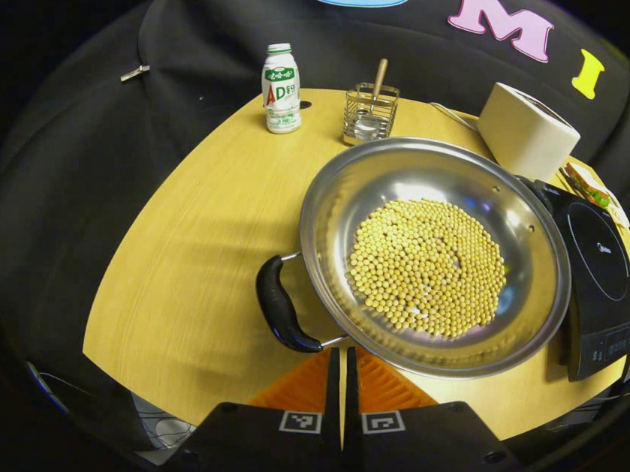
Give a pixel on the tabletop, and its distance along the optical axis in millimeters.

(200, 266), 245 mm

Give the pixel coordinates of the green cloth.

The camera can't see the green cloth from here.

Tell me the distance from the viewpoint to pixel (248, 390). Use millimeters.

about 167 mm

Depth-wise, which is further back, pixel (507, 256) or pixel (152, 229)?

pixel (152, 229)

